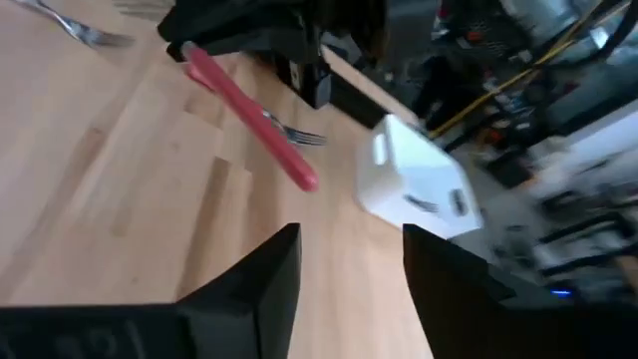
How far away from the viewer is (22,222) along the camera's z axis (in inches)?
7.99

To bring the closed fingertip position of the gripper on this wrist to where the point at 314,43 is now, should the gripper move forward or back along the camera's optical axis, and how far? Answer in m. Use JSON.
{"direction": "forward", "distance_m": 0.097}

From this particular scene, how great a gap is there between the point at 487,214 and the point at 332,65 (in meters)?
3.258

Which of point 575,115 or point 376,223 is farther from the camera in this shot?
point 575,115

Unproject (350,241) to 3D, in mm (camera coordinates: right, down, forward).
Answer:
(32, 77, 403)

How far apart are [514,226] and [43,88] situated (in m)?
4.288

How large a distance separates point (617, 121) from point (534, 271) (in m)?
1.928

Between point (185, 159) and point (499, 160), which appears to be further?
point (499, 160)

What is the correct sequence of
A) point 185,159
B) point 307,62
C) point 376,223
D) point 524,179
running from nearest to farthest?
1. point 307,62
2. point 185,159
3. point 376,223
4. point 524,179

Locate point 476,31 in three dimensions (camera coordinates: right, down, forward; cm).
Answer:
(92.5, -90.8, 196.1)

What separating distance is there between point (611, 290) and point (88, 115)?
3454 mm

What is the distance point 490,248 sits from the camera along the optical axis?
2952 mm

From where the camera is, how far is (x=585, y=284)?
7.908ft

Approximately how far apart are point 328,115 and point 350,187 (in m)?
0.140

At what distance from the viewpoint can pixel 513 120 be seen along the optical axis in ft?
8.884

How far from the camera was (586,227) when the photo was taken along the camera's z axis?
322.4cm

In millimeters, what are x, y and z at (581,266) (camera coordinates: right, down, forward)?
(2280, 772, 2839)

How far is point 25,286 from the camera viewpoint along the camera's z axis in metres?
0.188

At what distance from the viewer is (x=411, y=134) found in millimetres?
514

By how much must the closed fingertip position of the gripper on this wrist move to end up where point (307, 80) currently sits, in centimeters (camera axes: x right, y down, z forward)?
(-2.4, -9.5, 13.8)

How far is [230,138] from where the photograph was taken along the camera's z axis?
361 mm

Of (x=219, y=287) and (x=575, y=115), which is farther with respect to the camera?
(x=575, y=115)

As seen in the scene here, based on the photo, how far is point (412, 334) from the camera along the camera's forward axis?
0.387m

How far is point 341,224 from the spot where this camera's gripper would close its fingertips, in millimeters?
301

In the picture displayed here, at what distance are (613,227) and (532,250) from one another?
0.718 metres

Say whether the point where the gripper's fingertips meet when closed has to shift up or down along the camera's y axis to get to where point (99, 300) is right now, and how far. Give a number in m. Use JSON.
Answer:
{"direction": "down", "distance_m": 0.060}

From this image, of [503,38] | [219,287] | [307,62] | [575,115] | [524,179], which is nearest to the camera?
[219,287]
